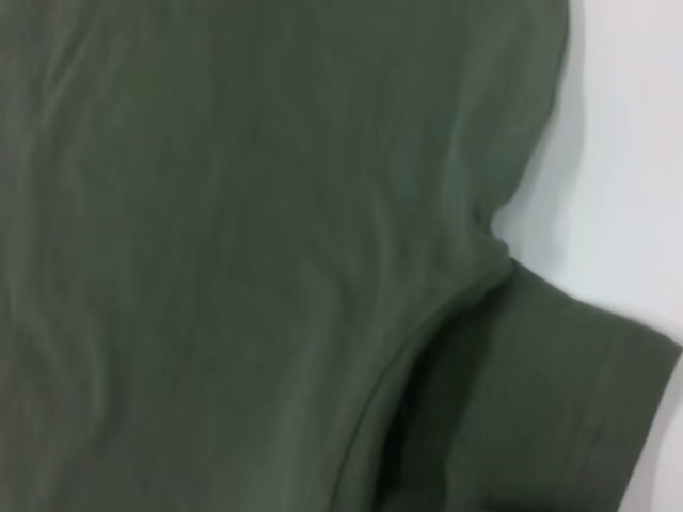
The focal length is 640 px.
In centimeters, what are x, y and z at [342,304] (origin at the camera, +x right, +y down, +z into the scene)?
(-0.2, 1.8, 24.8)

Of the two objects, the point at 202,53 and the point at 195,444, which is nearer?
the point at 195,444

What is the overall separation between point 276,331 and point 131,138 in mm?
130

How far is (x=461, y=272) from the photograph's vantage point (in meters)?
0.228

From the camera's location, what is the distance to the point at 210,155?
0.295 metres

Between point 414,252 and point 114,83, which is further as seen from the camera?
point 114,83

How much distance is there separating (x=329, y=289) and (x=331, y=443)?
6.2 centimetres

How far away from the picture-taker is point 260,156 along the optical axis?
0.937 ft

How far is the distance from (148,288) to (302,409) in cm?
9.4

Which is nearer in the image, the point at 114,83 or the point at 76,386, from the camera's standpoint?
the point at 76,386

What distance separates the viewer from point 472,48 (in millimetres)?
267

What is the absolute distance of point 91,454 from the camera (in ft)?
0.868

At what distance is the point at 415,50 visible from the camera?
27.7 cm

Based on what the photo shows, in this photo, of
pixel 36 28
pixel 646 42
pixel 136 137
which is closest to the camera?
pixel 646 42

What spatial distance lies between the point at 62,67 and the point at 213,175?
4.92 inches

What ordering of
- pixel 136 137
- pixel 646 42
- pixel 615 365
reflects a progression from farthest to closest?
pixel 136 137, pixel 646 42, pixel 615 365

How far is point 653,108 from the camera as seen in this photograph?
0.239m

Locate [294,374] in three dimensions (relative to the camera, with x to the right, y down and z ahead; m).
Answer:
(-0.020, 0.044, 0.245)

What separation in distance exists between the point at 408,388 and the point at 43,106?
247mm

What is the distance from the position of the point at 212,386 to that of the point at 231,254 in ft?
0.183

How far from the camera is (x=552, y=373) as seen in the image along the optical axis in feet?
0.711

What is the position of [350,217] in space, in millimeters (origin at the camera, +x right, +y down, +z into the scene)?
(1, -17, 261)

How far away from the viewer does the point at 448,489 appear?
21.5cm
